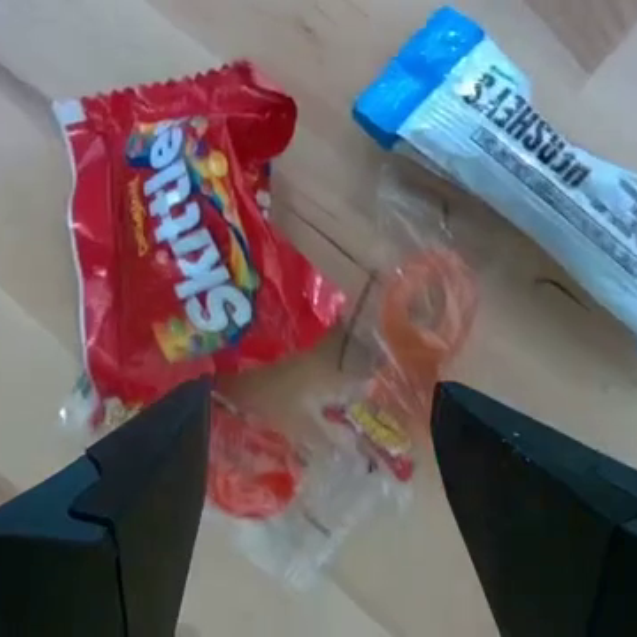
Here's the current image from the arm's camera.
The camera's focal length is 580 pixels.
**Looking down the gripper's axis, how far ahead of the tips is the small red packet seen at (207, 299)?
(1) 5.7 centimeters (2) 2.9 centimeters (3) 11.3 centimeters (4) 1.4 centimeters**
2

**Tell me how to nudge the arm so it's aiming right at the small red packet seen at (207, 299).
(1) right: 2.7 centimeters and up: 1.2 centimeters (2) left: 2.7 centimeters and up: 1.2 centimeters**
2

